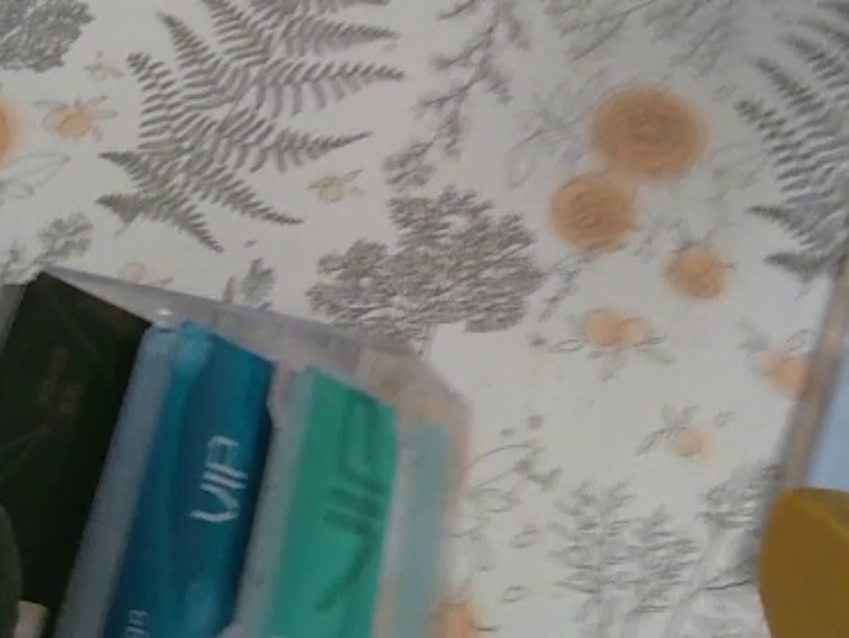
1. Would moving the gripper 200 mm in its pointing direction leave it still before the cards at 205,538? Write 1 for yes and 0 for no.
0
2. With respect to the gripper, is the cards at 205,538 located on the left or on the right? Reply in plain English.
With the gripper as reference, the cards at 205,538 sits to the left.
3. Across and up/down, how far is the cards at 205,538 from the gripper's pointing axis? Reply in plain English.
The alignment correction needed for the cards at 205,538 in the tool frame is 42 mm left and 95 mm down.
